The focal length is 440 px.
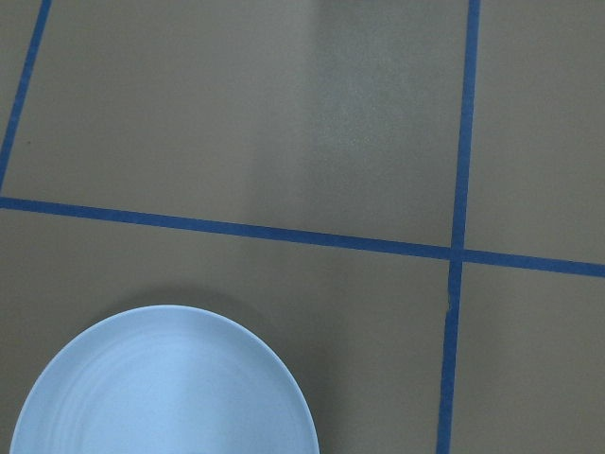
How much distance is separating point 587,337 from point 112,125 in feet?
1.42

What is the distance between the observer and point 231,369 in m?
0.34

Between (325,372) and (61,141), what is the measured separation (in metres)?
0.31

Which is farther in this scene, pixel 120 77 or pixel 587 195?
pixel 120 77

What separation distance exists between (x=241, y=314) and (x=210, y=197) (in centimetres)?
10.3

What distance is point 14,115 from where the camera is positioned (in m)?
0.40

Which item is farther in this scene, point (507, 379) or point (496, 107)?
point (496, 107)

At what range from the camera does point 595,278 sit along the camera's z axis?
1.129 feet

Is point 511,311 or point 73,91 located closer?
point 511,311

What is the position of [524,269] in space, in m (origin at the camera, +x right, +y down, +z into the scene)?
(0.177, 0.035, 0.349)

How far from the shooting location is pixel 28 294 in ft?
1.21

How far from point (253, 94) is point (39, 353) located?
0.28 m

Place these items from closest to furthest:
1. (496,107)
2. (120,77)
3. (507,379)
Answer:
(507,379)
(496,107)
(120,77)

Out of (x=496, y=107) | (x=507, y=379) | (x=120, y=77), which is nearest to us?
(x=507, y=379)

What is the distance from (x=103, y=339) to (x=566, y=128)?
414mm

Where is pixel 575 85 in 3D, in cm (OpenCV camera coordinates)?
(23.4, -12.0, 37.2)

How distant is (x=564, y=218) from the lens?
1.159 feet

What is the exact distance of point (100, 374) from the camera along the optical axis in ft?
1.12

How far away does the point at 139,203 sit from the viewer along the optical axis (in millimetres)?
378

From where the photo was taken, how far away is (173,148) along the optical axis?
0.38 m

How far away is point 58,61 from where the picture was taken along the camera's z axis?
1.333 feet

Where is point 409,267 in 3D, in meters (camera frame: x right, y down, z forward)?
(0.087, 0.034, 0.354)

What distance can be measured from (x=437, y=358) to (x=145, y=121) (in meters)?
0.32
